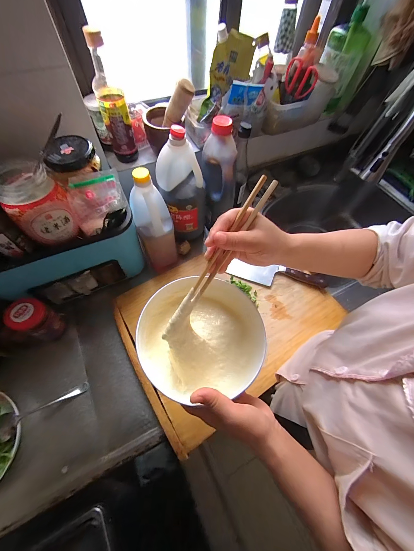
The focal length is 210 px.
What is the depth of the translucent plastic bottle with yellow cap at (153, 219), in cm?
51.6
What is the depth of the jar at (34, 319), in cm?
47.1
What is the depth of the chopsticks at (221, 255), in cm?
27.0
